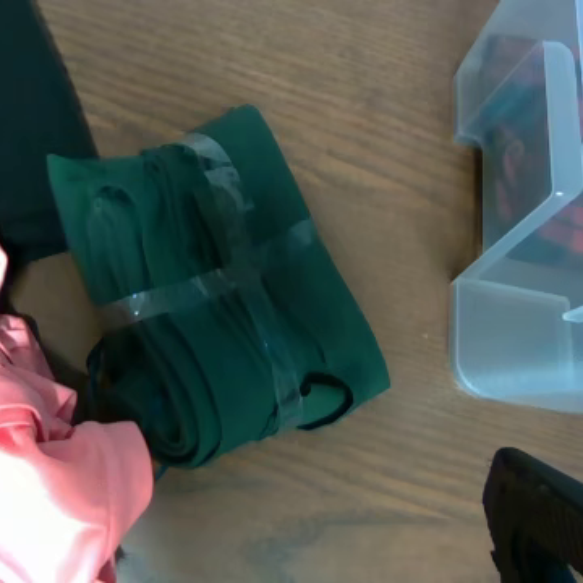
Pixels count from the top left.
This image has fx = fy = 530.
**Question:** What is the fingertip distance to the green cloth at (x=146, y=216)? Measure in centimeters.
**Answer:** Looks like 16.7 cm.

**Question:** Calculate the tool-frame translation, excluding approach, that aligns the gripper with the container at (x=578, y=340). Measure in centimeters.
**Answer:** Move 13.5 cm right and 3.1 cm down.

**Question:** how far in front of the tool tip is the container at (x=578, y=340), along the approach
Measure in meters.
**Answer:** Around 0.098 m forward.

